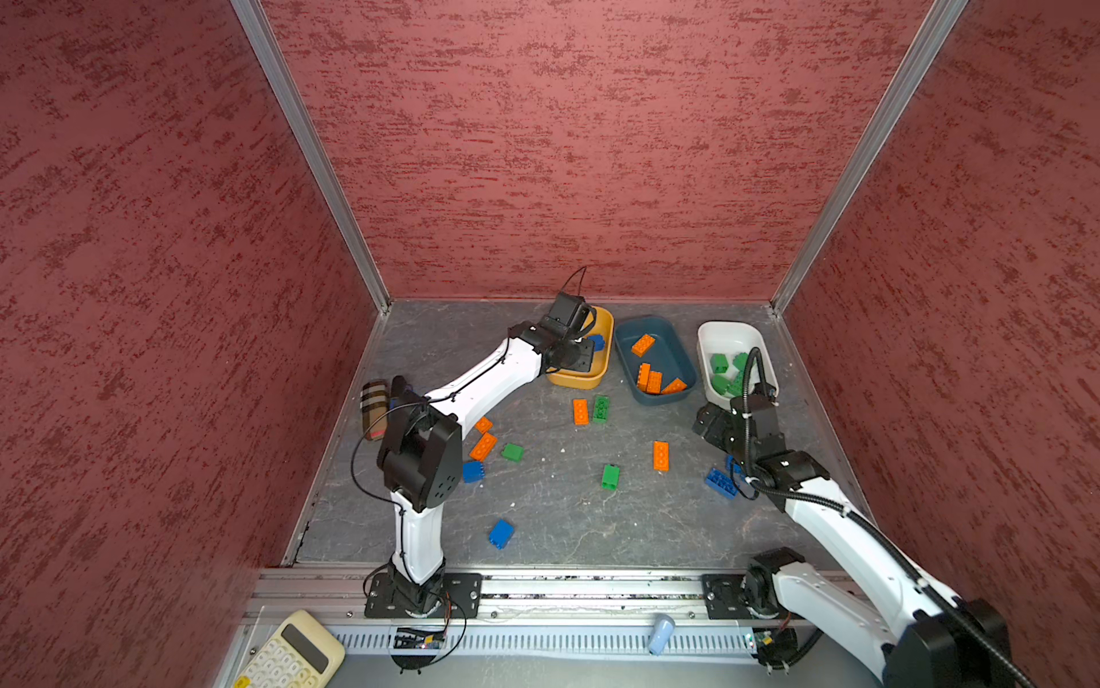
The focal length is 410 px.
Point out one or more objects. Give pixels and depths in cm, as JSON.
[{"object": "orange lego upright", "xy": [581, 414], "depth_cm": 99.4}, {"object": "orange lego", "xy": [481, 450], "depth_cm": 93.6}, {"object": "orange lego stacked centre", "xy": [643, 374], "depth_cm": 104.7}, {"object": "orange lego", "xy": [677, 385], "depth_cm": 104.3}, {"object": "blue lego", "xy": [501, 531], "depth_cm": 83.3}, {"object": "orange small lego", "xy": [654, 386], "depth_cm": 104.1}]
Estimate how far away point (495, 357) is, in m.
0.597
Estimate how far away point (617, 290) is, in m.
1.246
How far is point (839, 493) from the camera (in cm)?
54.2
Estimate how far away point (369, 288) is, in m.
1.200
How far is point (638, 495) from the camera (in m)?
0.880
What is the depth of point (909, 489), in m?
0.809
